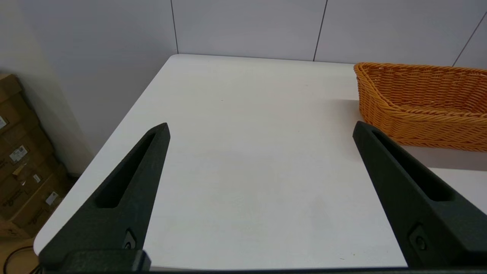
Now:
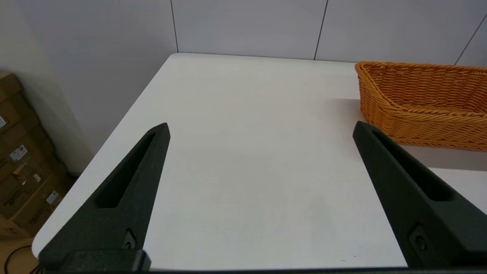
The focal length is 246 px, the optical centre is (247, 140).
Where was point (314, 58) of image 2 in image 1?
[313, 59]
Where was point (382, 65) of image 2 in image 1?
[380, 66]
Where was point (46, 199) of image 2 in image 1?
[46, 200]
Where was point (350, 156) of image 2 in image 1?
[349, 157]
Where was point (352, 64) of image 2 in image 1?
[351, 65]
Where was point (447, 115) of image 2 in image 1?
[445, 116]
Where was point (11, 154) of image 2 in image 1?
[11, 155]
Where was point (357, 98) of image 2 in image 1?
[356, 99]
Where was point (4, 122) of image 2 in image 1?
[4, 123]
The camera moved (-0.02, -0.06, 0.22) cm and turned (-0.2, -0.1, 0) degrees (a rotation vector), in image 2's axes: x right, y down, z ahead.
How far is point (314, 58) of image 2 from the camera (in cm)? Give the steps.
In image 1: (313, 59)
Lens distortion: small
Corrected for the turn = (313, 59) rotated by (0.2, 0.1, 0) degrees = (314, 58)
Parallax in x = 314 - 314 = 0 px, too small to triangulate
Estimated depth ≈ 71.3 cm
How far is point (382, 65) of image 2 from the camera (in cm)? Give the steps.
In image 1: (380, 66)
Lens distortion: small
Corrected for the turn = (380, 66) rotated by (0.2, 0.1, 0) degrees = (381, 65)
Parallax in x = 381 - 382 = -1 px, too small to triangulate
Estimated depth ≈ 51.6 cm
